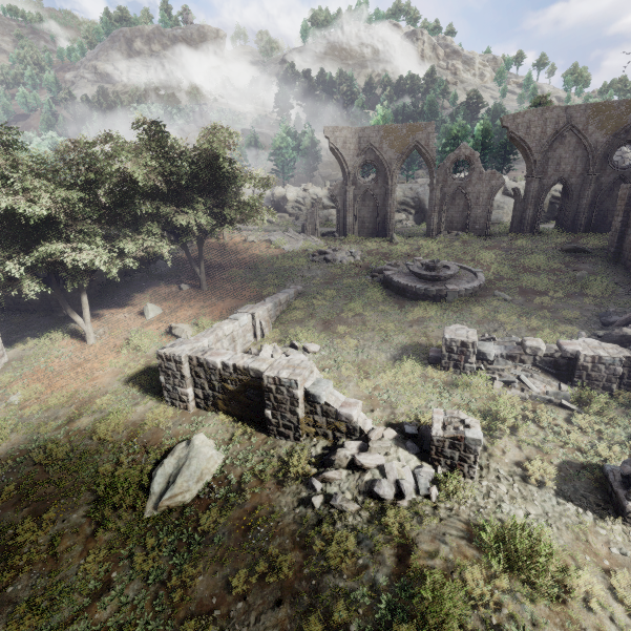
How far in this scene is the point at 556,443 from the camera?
1035 cm

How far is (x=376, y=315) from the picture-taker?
18470 millimetres

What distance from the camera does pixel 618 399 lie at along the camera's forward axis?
11608 millimetres

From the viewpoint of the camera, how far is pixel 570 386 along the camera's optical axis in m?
12.3

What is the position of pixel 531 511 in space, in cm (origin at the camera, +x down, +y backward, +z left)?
(505, -855, -558)

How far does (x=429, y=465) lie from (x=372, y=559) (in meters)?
3.24

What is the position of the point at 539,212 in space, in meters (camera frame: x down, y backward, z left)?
(-8.89, -28.47, -19.32)

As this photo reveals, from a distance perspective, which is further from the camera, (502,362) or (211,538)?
(502,362)

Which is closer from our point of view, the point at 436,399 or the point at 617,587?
the point at 617,587

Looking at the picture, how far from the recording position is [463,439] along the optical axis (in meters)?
9.16

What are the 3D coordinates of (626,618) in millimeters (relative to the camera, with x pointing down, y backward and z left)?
(6061, -6596, -6217)

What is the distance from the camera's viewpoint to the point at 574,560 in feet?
24.5

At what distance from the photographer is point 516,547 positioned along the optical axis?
708 cm

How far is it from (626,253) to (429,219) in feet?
47.3

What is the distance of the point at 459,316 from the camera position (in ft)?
57.7

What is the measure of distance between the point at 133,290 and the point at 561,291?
1050 inches

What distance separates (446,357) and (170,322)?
1489cm

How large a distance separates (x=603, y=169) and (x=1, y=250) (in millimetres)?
38407

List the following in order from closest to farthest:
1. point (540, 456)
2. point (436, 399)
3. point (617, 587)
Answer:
point (617, 587) < point (540, 456) < point (436, 399)

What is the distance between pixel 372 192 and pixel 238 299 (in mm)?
17863

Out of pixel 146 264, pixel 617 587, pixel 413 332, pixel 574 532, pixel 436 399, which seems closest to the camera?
pixel 617 587

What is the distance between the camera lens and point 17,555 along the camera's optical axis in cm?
866

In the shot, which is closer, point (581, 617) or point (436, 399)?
point (581, 617)
